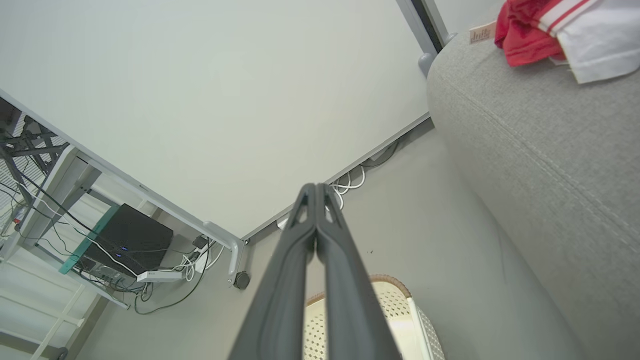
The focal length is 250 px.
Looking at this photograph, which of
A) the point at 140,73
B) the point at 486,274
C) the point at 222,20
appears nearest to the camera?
the point at 486,274

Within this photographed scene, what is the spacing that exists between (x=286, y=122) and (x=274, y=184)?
0.245 metres

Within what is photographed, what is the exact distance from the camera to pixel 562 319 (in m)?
0.350

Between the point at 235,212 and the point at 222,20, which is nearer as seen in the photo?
the point at 222,20

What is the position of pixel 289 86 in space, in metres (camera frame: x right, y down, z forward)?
(-0.078, -0.256, 0.678)

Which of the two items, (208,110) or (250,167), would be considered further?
(250,167)

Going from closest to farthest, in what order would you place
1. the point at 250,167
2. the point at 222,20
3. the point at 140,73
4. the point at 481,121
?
the point at 481,121
the point at 222,20
the point at 140,73
the point at 250,167

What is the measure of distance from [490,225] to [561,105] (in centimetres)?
38.6

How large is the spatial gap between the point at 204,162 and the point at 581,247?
863 millimetres

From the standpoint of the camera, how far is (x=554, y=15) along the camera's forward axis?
0.592 ft

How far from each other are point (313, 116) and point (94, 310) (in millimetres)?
2799

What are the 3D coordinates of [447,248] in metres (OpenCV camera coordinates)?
(0.288, 0.155, 0.539)

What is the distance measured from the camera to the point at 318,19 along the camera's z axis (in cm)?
58.5

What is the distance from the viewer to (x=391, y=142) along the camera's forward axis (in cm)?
80.4

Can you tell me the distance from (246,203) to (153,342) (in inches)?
35.93

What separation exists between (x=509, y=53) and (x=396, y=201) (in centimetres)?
52.0

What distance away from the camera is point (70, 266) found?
1.264 meters

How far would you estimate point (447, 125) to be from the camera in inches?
14.46

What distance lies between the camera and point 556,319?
35.5 centimetres

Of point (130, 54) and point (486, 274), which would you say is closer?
point (486, 274)

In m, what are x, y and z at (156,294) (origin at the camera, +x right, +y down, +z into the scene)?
(-1.009, 0.725, 1.494)

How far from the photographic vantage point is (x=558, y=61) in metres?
0.209

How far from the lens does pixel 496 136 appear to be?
24.9 centimetres
